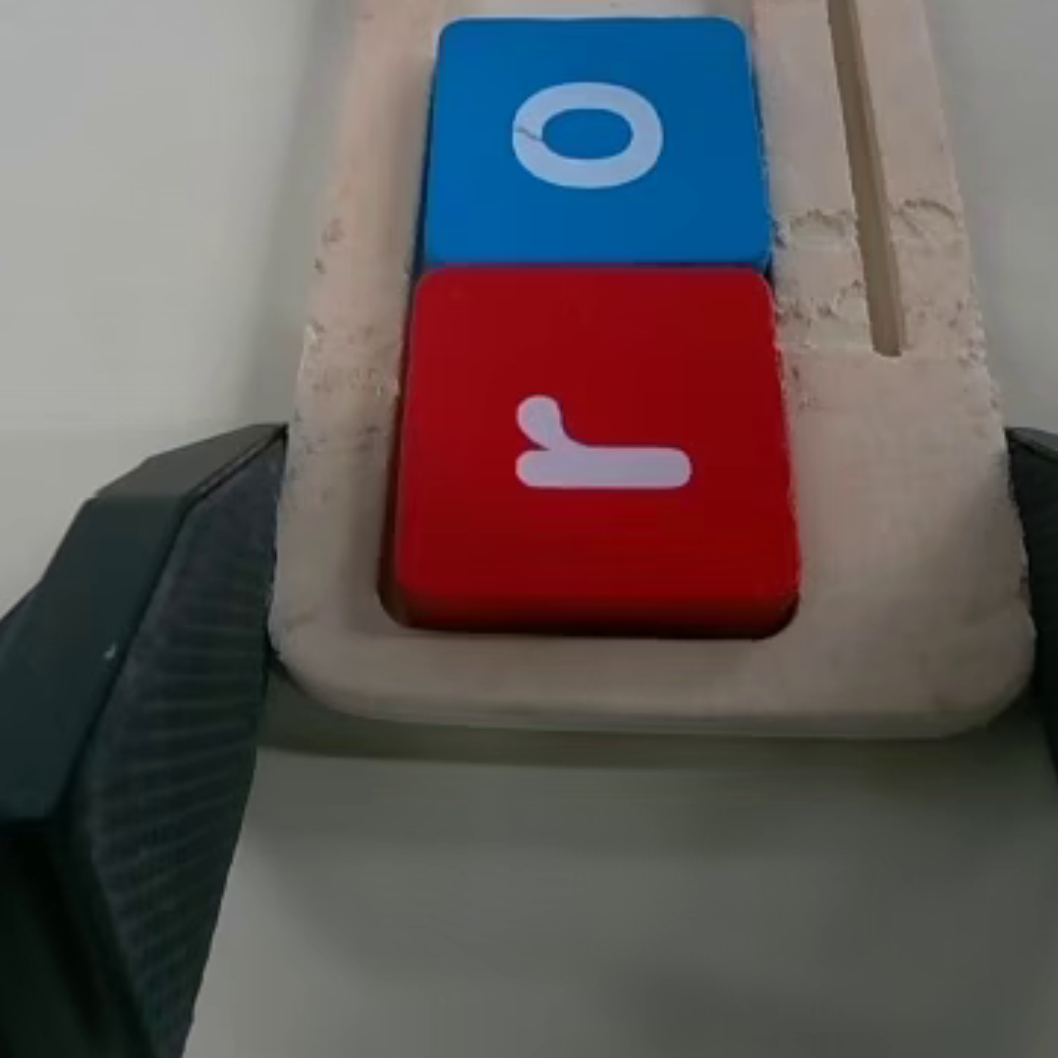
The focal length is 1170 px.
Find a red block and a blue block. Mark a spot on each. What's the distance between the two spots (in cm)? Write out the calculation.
Red block: pixel (593, 443), depth ≈ 9.1 cm
Blue block: pixel (596, 142), depth ≈ 10.7 cm
Gap across the image ≈ 2.7 cm
Depth gap = 10.7 - 9.1 = 1.6 cm
Total distance = √(gap across the image² + depth gap²) = √(2.7² + 1.6²) = 3.1 cm
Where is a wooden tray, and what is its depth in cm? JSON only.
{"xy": [906, 526], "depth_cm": 9.3}
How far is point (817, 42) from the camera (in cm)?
12.4
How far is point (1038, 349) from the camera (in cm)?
11.5
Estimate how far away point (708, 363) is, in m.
0.093
